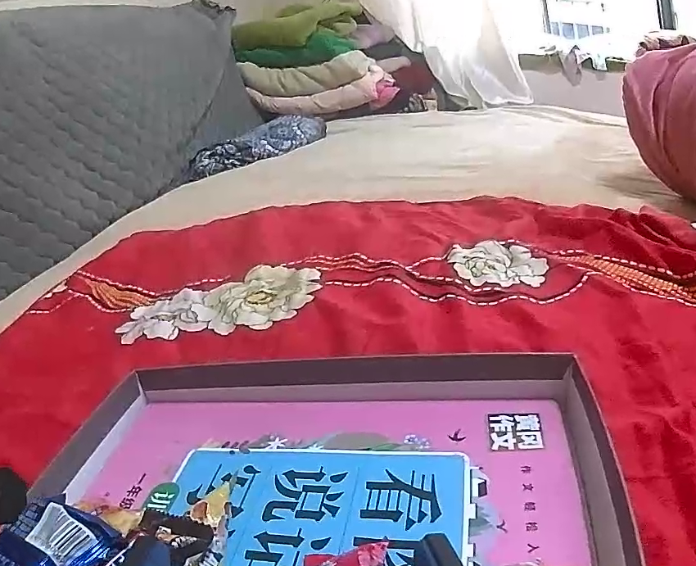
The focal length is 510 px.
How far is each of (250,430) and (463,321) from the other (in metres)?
0.177

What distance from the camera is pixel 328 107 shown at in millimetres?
1780

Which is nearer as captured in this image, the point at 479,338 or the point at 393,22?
the point at 479,338

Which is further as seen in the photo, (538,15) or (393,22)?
(538,15)

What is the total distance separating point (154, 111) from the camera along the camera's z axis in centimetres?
120.4

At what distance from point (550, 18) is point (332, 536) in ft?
11.856

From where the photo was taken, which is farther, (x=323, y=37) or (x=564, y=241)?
(x=323, y=37)

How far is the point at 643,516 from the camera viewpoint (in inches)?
7.58

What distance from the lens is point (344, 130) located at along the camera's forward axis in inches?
58.40

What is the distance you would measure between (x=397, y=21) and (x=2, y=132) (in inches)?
81.39

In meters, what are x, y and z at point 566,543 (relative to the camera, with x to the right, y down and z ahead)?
(0.101, 0.108, 0.187)

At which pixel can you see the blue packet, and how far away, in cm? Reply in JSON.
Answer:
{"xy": [38, 563], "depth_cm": 14.1}

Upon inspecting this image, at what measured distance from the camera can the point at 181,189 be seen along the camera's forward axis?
106.6cm

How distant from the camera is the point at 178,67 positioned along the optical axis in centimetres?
135.0

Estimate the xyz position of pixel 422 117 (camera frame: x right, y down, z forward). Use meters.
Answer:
(0.244, -0.542, 1.555)

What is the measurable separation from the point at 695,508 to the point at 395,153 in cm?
94.7

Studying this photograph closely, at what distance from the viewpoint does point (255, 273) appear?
51.3 cm

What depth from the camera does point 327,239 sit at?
1.874 feet
